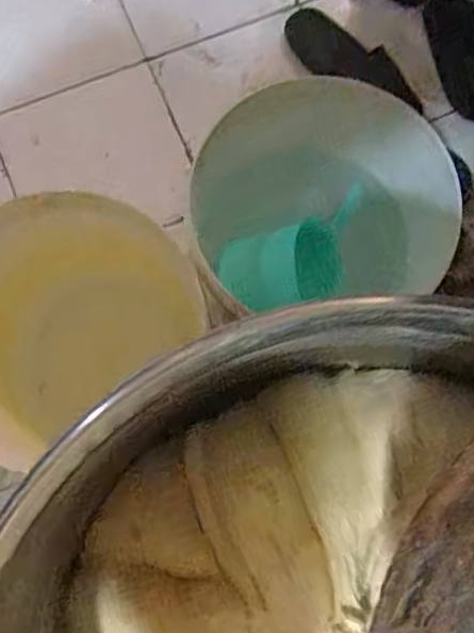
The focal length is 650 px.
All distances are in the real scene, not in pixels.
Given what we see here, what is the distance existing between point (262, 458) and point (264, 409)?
0.058 m

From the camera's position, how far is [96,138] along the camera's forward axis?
1090 mm

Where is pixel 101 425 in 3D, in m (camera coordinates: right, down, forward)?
(-0.076, 0.061, 0.366)

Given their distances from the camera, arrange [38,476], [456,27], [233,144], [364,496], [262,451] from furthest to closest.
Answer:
[456,27] → [233,144] → [262,451] → [364,496] → [38,476]

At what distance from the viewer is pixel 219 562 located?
48.4 centimetres

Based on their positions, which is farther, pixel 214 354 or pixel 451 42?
pixel 451 42

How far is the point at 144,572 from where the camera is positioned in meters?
0.515

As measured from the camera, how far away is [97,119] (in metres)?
1.097

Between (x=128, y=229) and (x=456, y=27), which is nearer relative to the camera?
(x=128, y=229)

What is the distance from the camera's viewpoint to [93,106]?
109.8cm

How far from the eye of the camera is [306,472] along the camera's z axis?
1.605 feet

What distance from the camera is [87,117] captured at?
1.102 metres

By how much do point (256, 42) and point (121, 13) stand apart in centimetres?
23.8

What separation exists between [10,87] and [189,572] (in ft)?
3.253

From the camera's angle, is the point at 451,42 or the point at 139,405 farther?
the point at 451,42

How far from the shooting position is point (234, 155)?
806 millimetres

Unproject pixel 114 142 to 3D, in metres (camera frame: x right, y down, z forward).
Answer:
(-0.205, -0.292, 1.082)

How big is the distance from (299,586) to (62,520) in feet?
0.688

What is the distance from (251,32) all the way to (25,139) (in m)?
0.434

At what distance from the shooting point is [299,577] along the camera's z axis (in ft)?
1.492

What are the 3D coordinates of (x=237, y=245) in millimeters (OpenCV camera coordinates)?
(0, -89, 817)

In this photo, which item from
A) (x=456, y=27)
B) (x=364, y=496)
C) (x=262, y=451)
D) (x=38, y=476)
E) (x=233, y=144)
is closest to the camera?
(x=38, y=476)

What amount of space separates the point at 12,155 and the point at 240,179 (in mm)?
470
